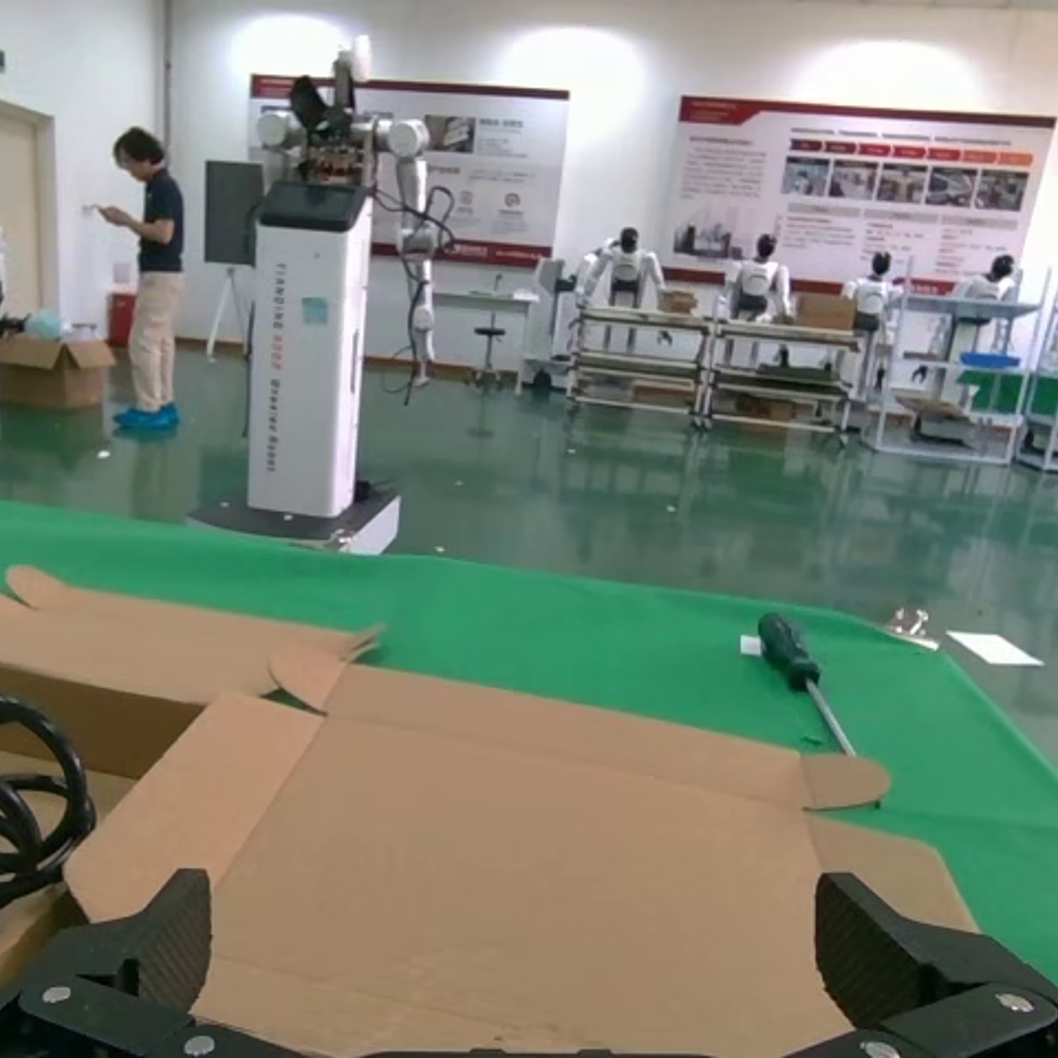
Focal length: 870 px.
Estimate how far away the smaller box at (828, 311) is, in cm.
582.6
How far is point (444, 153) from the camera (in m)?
6.492
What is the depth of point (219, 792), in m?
0.353
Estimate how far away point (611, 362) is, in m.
6.454
